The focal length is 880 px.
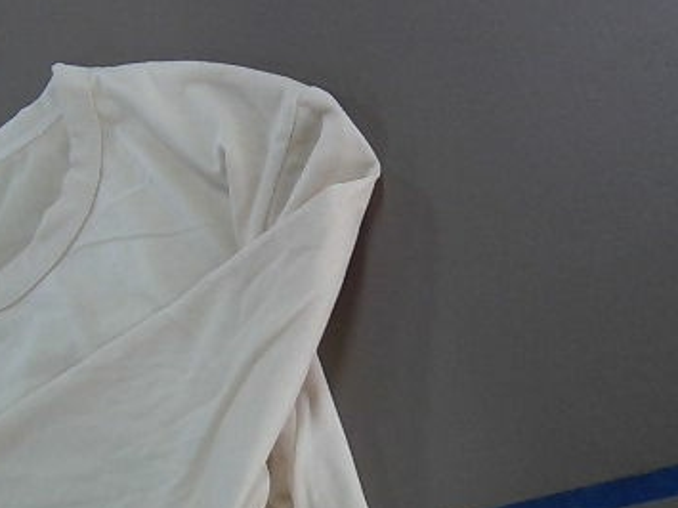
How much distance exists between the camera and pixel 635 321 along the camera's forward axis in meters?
0.308

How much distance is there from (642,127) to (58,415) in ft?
0.887

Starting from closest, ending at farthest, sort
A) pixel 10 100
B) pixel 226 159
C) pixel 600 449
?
1. pixel 600 449
2. pixel 226 159
3. pixel 10 100

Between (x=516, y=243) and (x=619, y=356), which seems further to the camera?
(x=516, y=243)

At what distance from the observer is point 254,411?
0.325 m

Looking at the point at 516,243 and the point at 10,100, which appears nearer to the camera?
the point at 516,243

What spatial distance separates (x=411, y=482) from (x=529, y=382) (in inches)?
2.29

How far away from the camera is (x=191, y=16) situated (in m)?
0.410

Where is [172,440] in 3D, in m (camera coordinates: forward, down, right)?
(0.360, 0.075, -0.066)

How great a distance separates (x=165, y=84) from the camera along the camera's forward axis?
1.313 feet

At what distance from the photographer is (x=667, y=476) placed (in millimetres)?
294

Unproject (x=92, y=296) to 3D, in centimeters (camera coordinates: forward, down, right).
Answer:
(40.0, 1.9, -10.8)

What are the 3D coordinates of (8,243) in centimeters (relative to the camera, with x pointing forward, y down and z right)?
(42.5, -0.5, -15.4)

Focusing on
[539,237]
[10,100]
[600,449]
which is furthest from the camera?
[10,100]

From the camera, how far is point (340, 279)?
13.20 inches

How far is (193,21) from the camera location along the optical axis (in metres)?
0.409

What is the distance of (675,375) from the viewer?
29.9 cm

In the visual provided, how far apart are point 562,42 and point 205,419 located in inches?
7.91

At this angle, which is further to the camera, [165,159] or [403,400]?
[165,159]

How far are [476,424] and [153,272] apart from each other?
0.513 feet

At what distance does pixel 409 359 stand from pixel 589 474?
0.258 feet

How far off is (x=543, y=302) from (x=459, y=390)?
0.045 meters

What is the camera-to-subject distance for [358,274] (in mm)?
353
